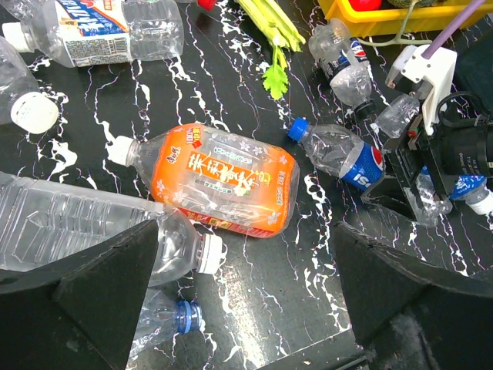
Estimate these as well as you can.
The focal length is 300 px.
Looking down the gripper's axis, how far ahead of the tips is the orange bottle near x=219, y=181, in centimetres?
12.0
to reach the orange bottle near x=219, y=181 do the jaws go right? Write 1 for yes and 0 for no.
0
